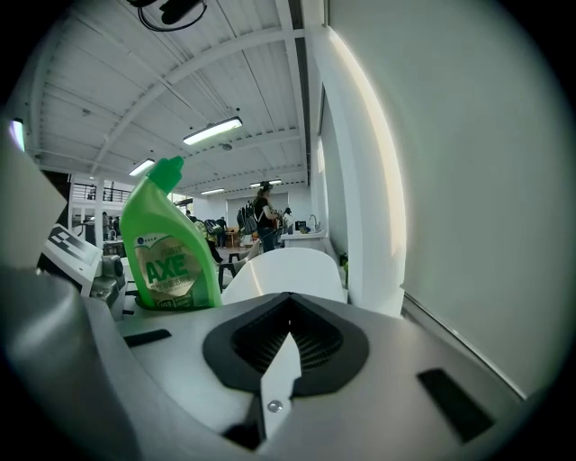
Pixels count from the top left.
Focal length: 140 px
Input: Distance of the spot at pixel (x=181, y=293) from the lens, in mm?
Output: 105 millimetres
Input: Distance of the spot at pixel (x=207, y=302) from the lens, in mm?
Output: 118 millimetres
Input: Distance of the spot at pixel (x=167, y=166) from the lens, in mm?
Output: 104 millimetres
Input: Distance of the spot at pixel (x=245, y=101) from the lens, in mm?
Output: 1626 millimetres
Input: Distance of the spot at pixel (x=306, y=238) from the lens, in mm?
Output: 1485 millimetres
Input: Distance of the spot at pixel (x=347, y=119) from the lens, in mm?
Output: 462 millimetres
